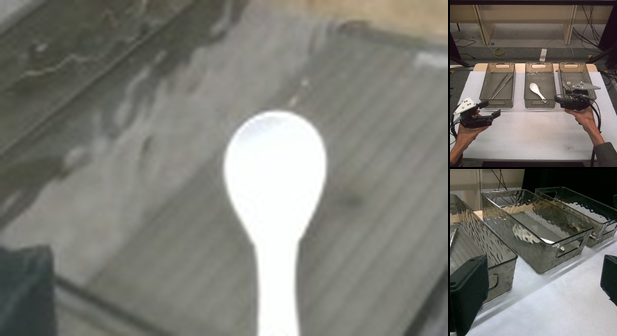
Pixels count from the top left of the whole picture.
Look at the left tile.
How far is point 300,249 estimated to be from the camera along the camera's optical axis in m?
0.30

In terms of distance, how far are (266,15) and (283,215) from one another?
0.366 feet

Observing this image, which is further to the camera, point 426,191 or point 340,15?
point 340,15

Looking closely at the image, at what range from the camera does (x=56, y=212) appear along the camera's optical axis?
0.912 ft

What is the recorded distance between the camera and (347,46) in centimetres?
40.4

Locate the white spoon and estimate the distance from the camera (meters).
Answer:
[273, 239], 0.285 meters

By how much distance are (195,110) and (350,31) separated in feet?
0.41

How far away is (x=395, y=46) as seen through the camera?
1.302ft

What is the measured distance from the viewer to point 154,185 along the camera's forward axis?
324 mm

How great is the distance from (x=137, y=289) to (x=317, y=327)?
0.08 meters

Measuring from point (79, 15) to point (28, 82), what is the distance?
0.04 m

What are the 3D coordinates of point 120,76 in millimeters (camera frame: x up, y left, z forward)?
(35, 40, 289)

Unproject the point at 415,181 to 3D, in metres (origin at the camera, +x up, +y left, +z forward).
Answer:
(-0.006, -0.082, 0.316)

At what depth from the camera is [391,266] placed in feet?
0.93

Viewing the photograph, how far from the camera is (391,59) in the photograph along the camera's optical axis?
38.7 cm

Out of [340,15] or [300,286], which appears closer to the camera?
[300,286]

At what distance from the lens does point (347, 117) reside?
0.36m
